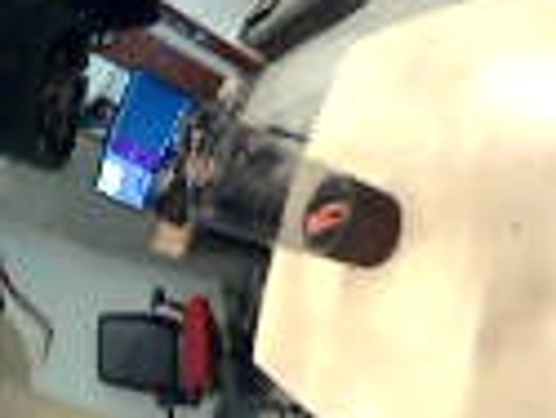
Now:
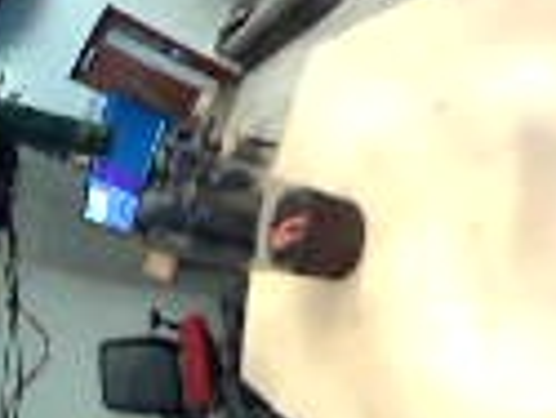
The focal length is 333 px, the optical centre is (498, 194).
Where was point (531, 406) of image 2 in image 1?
[548, 399]
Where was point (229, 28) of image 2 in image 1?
[254, 17]
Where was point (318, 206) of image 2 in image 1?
[357, 194]
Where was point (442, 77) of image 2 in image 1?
[479, 85]
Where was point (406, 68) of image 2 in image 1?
[444, 74]
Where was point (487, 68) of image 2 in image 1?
[523, 81]
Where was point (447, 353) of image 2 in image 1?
[469, 345]
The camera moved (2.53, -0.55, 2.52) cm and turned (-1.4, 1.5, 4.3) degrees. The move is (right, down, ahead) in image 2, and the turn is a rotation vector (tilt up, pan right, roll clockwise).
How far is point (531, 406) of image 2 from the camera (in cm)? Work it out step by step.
Match in image 1: (548, 399)
Lens distortion: too large to triangulate
Depth by eye: about 27.4 cm
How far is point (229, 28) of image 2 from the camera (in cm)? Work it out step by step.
Match in image 1: (254, 17)
Lens distortion: too large to triangulate
Depth by eye: about 279.9 cm
